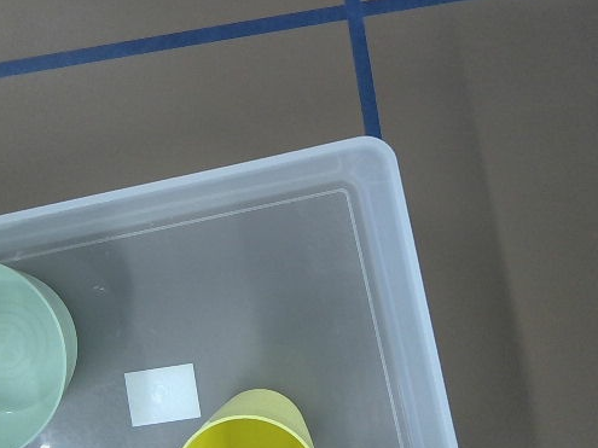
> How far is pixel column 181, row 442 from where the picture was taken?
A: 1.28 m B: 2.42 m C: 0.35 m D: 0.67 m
C
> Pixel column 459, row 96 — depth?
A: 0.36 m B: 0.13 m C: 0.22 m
A
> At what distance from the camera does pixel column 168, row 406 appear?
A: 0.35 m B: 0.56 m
A
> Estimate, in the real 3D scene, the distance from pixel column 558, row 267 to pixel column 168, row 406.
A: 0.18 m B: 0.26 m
B
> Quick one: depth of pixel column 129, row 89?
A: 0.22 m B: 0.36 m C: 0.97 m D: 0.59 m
B
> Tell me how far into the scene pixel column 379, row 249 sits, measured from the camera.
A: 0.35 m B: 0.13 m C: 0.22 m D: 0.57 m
A
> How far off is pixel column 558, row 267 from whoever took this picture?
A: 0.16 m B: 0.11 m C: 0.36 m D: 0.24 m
C
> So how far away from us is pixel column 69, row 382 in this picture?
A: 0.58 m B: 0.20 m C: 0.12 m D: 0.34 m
D
